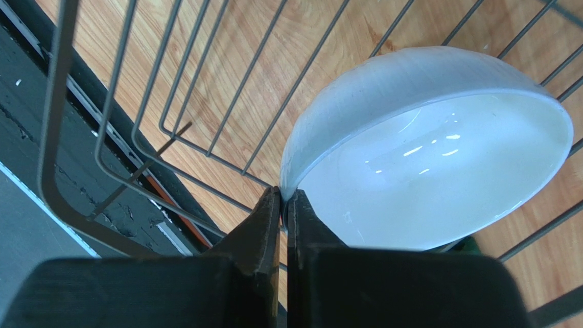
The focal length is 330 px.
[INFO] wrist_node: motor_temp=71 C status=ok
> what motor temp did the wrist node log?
71 C
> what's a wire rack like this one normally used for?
Holding dishes while they drain and dry
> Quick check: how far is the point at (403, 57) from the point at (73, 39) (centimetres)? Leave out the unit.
24.5
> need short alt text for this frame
Gripper at the rim of a white bowl in a wire rack
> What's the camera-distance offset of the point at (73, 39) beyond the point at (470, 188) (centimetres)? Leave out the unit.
6.6
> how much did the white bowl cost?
Can't tell the bowl's price from a photo.
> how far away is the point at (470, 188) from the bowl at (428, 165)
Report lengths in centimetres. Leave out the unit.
2.4
